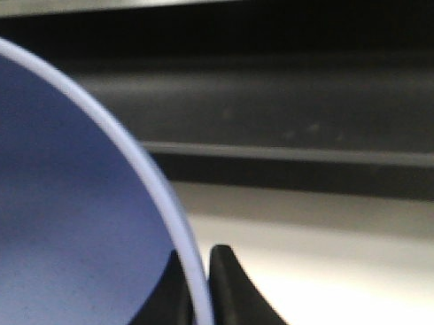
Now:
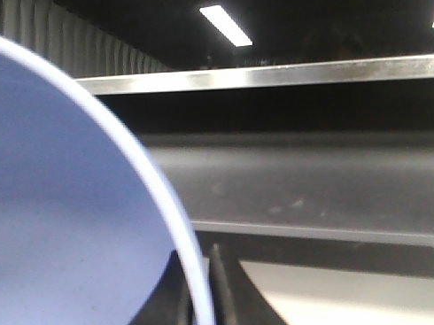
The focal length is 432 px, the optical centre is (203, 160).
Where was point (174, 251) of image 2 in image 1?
on the gripper
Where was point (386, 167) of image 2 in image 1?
[410, 85]
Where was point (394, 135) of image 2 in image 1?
[421, 48]
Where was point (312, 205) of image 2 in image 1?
[328, 128]
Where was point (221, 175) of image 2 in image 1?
[230, 99]
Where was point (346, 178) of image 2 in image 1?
[366, 98]
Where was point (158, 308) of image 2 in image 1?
on the gripper
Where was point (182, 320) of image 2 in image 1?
on the gripper
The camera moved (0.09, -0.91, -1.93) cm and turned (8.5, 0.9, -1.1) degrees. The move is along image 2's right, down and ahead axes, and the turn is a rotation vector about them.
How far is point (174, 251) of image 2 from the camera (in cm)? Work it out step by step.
Same point in image 1: it moves with the camera, so can't triangulate
Depth by eye ~ 11.0 cm
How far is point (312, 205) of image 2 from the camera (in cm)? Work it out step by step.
Same point in image 1: (328, 128)
Lens distortion: small
With the camera's turn undone = (328, 128) rotated by (-8.5, -0.9, 1.1) degrees = (321, 195)
Shift in y = 195 - 205 = -10 px
Pixels from centre = 195 - 160 = 35 px
Depth = (focal length * move down - pixels from centre * move ahead) / shift = (432 * (-0.91) - 35 * (-1.93)) / (-10) = (-393.12 - (-67.55)) / (-10) = -325.57 / (-10) = 32.6 cm
